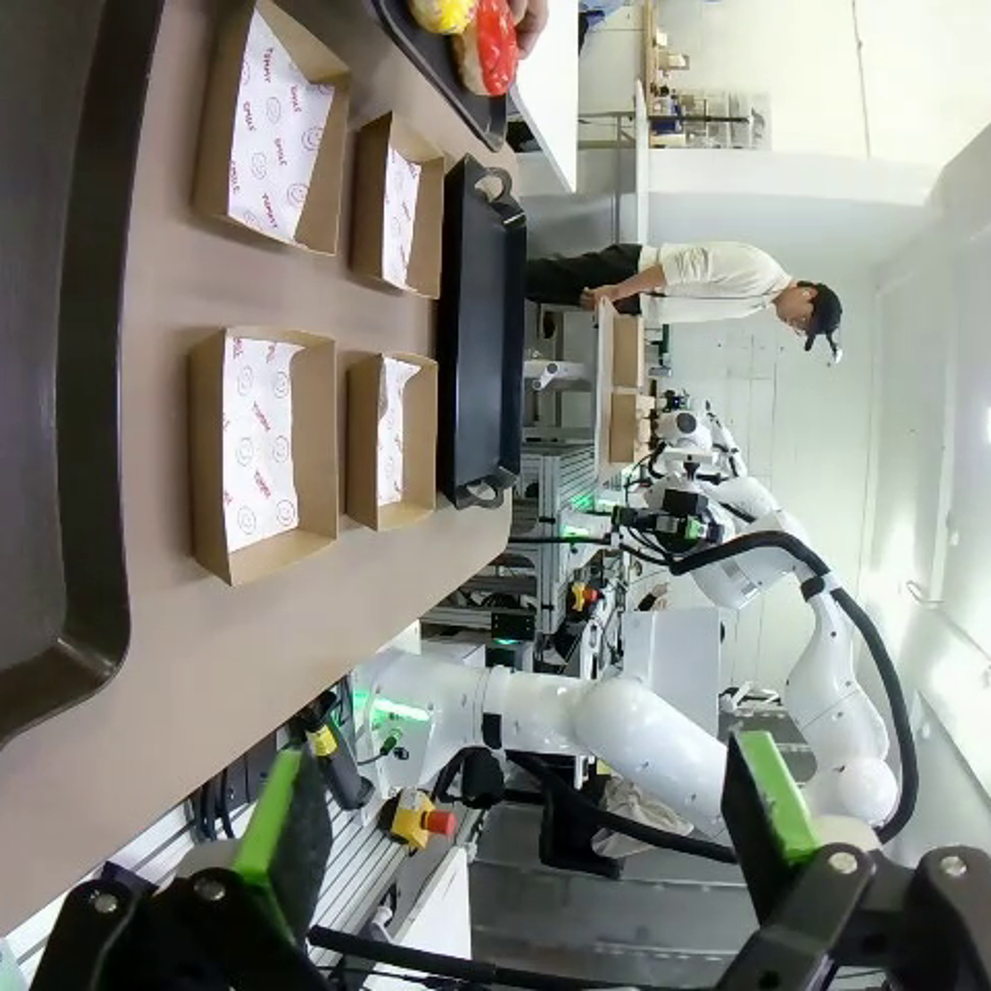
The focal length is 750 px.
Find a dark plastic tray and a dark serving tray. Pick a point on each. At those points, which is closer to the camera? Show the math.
Dark plastic tray: pixel (482, 308), depth ≈ 87.3 cm
Dark serving tray: pixel (13, 195), depth ≈ 24.2 cm
Comparison: 24.2 < 87.3
Answer: dark serving tray
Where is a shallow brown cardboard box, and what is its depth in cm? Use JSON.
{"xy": [271, 556], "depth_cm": 45.8}
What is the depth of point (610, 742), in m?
0.901
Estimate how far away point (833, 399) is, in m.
4.465
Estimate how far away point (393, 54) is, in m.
0.608
